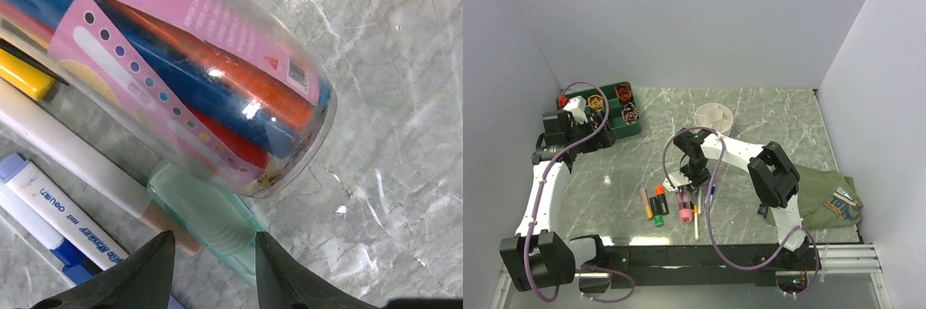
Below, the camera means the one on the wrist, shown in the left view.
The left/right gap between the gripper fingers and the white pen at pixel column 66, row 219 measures 2.4 inches to the left.
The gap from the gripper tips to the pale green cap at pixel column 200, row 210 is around 0.6 inches.
